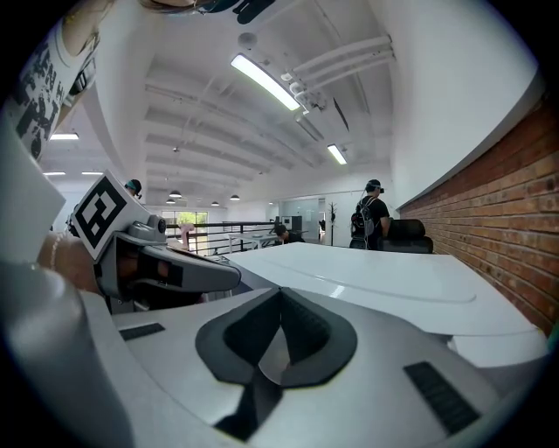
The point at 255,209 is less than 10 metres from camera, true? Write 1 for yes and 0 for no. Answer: 1
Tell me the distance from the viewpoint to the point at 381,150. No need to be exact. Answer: 3.0 metres, roughly.
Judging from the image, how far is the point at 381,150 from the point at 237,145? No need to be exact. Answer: roughly 4.3 metres
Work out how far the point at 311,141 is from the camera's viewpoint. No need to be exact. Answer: It's 3.5 metres away.
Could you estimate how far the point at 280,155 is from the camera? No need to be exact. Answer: 4.5 metres or so.
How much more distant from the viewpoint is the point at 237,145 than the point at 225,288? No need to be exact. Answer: Something like 3.4 metres.
